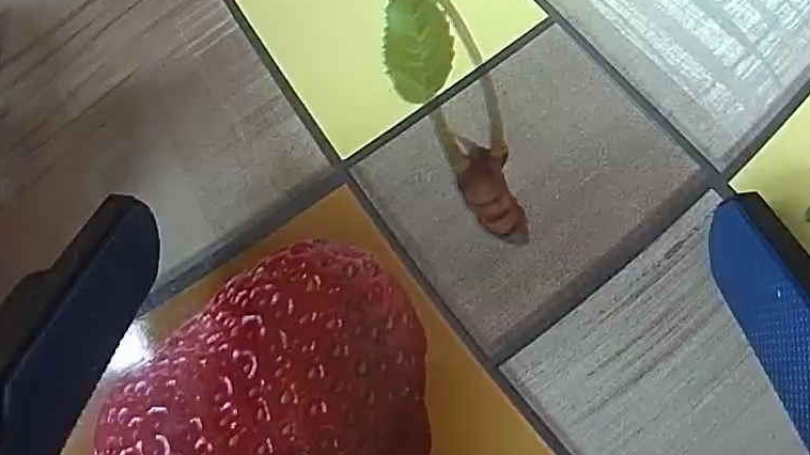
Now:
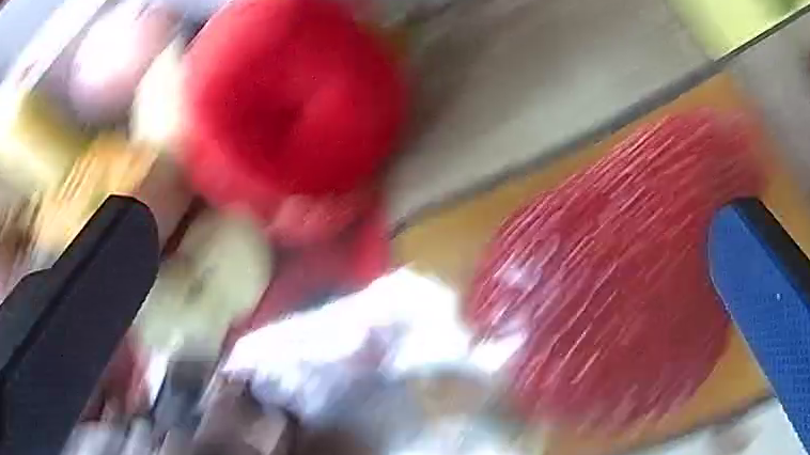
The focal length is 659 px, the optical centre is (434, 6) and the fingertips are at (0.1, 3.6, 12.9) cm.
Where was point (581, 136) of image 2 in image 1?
[177, 272]
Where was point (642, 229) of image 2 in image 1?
[283, 403]
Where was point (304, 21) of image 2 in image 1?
out of view
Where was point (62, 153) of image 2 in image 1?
out of view
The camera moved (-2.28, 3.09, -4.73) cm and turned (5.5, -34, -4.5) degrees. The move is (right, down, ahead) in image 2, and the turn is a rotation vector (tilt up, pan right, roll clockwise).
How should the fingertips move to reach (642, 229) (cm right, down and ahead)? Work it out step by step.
Same point in image 1: (283, 403)
Lens distortion: too large to triangulate
Estimated depth: about 14.3 cm
Right of the camera: about 4.9 cm
Down from the camera: about 5.2 cm
From the fingertips = (right, down, depth) - fingertips = (4.9, 5.2, 14.3) - (0.1, 3.6, 12.9) = (4.8, 1.6, 1.4) cm
Between the fingers? no
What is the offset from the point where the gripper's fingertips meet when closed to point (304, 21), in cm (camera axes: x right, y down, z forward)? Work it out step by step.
Same point in image 1: out of view, so can't triangulate
Estimated depth: about 17.0 cm
Right of the camera = (x - centre x) * depth / focal length = (304 - 434) * 17.0 / 659 = -3.4 cm
Down from the camera = (y - centre y) * depth / focal length = (21 - 6) * 17.0 / 659 = 0.4 cm
From the fingertips = (right, down, depth) - fingertips = (-3.4, 0.4, 17.0) - (0.1, 3.6, 12.9) = (-3.5, -3.2, 4.1) cm
Between the fingers? no
